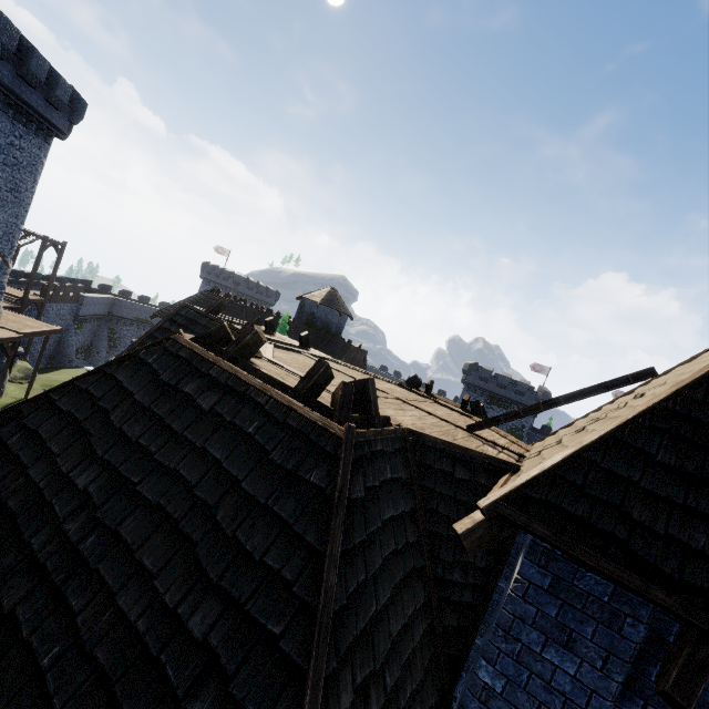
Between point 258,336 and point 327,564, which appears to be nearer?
point 327,564

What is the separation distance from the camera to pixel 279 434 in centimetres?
338

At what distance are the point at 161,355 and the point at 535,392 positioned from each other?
50.9 metres

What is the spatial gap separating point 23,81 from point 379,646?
106 ft

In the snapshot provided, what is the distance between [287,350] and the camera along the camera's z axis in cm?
866

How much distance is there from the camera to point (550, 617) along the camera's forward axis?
329cm

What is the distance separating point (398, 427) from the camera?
4.48m

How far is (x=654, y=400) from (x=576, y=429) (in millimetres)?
3218

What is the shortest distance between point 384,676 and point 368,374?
7.88 m

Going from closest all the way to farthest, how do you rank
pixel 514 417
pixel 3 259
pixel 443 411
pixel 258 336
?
1. pixel 258 336
2. pixel 514 417
3. pixel 443 411
4. pixel 3 259

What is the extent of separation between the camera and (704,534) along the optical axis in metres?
2.90

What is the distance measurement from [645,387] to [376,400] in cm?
578

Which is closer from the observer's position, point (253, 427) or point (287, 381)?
point (253, 427)

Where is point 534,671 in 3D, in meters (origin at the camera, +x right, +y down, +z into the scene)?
(1.67, 2.94, 3.28)

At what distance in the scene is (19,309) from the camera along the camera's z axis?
3152 centimetres

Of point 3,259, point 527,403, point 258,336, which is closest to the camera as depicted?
point 258,336

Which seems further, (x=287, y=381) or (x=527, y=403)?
(x=527, y=403)

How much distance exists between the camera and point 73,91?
2486 centimetres

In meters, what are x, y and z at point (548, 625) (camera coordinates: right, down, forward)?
(1.80, 2.51, 3.28)

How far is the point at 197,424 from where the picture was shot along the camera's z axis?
3668 mm

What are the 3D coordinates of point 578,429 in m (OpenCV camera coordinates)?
(3.96, 1.32, 6.26)

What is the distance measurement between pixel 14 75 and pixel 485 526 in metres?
31.7

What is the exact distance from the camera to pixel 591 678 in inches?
121
